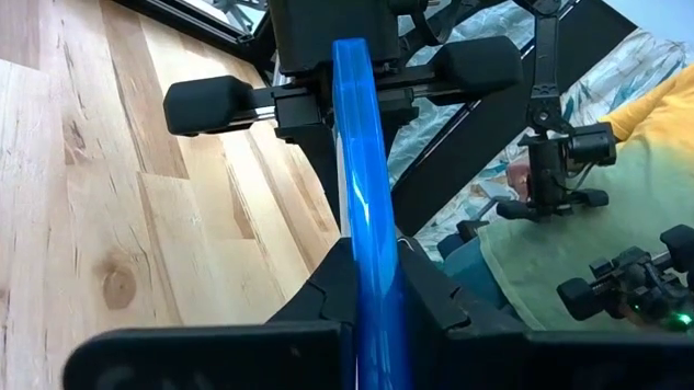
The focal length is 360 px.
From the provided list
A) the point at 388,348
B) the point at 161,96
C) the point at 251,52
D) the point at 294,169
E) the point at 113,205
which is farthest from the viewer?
the point at 251,52

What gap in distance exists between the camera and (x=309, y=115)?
0.186 metres

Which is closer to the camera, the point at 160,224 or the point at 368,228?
the point at 368,228

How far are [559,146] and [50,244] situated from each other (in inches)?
19.99

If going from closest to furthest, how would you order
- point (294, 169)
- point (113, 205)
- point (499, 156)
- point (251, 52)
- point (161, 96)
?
point (113, 205) → point (161, 96) → point (294, 169) → point (251, 52) → point (499, 156)

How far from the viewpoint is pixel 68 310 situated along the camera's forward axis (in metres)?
0.181

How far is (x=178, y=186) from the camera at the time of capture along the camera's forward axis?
29.4cm

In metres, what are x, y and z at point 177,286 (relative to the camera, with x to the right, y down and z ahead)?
(-0.111, 0.060, 0.230)

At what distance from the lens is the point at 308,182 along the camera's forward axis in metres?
0.442

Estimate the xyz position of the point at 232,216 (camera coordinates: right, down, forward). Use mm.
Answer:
(-100, 19, 311)

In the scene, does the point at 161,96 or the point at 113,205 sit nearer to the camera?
the point at 113,205

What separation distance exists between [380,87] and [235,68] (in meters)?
0.422

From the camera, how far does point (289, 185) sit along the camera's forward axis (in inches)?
16.04

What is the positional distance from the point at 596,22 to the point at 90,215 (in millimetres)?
1887

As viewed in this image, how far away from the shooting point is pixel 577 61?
1.518m

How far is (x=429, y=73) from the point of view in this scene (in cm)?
19.0

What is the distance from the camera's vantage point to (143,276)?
220mm

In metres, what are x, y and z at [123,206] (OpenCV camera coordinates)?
(-0.156, 0.008, 0.246)

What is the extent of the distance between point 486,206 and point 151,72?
6.001 ft

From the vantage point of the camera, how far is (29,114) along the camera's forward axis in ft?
0.820

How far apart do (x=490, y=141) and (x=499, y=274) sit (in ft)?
5.584

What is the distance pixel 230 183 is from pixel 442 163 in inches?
77.15

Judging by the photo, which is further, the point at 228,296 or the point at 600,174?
the point at 600,174
